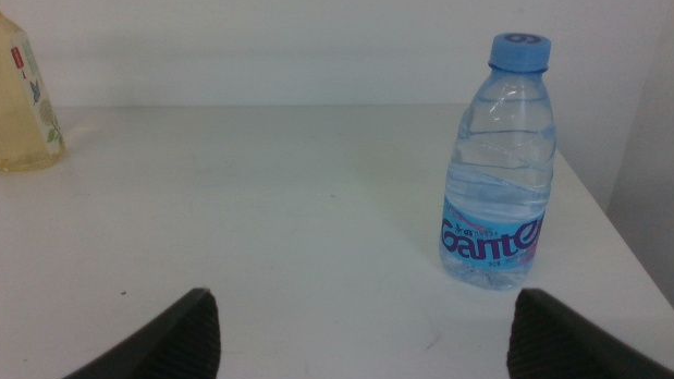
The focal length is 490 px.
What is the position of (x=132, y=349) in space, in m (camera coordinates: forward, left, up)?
(0.086, 0.035, -0.028)

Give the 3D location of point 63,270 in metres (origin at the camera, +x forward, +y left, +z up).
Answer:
(0.367, 0.201, -0.060)

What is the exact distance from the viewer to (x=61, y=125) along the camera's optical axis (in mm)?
590

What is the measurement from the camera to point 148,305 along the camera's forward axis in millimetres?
336

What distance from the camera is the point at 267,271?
36.2 cm

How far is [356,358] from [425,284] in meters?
0.082

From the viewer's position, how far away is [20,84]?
0.461 metres

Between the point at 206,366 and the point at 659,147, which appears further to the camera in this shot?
the point at 659,147

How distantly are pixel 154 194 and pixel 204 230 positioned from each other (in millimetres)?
81

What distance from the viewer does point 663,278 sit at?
58.1 centimetres

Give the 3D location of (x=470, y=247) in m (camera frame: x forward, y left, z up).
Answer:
(0.322, -0.088, -0.038)

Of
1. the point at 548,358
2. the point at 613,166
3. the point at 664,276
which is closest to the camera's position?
the point at 548,358

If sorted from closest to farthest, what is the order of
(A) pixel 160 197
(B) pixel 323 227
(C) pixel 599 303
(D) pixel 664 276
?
(C) pixel 599 303, (B) pixel 323 227, (A) pixel 160 197, (D) pixel 664 276

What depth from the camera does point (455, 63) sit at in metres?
0.614

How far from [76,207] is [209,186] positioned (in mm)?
114

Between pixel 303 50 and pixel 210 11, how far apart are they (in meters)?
0.117

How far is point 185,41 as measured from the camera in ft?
1.981

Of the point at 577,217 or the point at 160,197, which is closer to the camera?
the point at 577,217

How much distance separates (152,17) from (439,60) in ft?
1.146

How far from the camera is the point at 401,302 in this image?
0.336 meters

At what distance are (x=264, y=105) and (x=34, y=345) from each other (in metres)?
0.407

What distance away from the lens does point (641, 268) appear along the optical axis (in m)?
0.363

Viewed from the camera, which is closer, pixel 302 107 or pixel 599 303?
pixel 599 303
